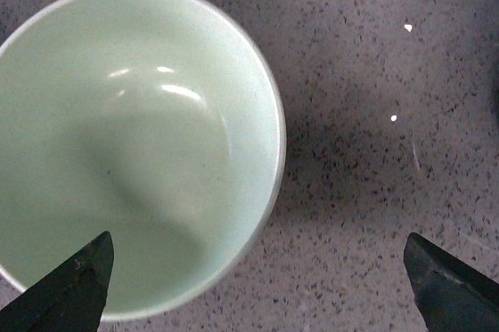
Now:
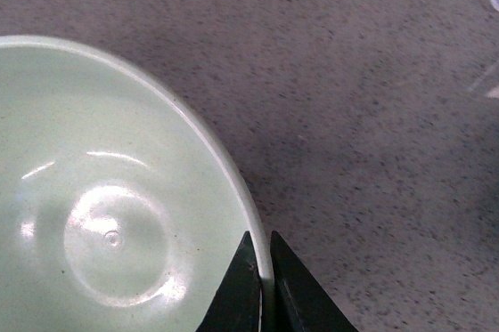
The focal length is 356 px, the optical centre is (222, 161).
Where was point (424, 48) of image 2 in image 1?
out of view
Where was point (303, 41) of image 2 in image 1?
out of view
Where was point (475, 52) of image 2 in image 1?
out of view
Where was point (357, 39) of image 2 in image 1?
out of view
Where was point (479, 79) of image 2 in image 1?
out of view
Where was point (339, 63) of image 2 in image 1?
out of view
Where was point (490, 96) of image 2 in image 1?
out of view
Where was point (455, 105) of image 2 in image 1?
out of view
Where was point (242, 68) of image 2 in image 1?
out of view
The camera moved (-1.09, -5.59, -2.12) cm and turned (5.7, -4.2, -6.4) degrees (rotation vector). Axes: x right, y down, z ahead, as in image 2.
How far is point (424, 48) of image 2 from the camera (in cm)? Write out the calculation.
Same point in image 1: out of view, so can't triangulate
Estimated depth ≈ 22.1 cm
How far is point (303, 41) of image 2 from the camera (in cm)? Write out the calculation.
Same point in image 1: out of view, so can't triangulate
Estimated depth ≈ 23.7 cm
